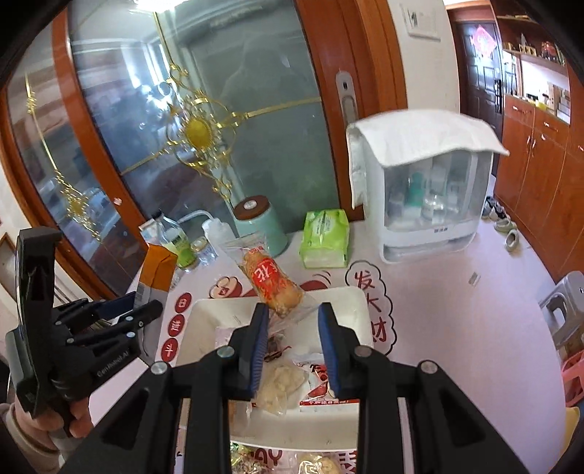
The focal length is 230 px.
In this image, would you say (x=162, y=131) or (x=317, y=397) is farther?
(x=162, y=131)

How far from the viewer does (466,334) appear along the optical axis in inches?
11.64

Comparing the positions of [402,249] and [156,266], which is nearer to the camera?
[156,266]

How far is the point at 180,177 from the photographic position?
0.527m

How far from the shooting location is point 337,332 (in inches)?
3.67

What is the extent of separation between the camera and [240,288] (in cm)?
51.6

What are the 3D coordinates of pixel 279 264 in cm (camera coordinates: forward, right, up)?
(54.4, -3.3, -3.2)

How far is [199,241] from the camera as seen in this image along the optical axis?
0.583 metres

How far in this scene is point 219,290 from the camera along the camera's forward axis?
527 mm

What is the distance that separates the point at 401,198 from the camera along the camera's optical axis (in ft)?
1.367

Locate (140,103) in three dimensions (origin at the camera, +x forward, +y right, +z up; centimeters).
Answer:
(36.9, -38.2, 37.0)

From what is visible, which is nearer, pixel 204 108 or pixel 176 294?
pixel 204 108

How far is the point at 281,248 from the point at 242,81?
0.414 meters

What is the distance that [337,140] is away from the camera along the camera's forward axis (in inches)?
18.11

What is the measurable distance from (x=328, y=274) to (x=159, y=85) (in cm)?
61.0

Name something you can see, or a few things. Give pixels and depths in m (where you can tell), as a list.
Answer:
- mint canister [261, 226]
- grey stool [566, 299]
- green tissue pack [325, 239]: 0.463 m
- red label [272, 283]
- white bin [219, 310]: 0.410 m
- cloth [426, 133]: 0.265 m

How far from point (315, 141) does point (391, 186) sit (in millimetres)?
232

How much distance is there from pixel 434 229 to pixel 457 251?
15.0 cm
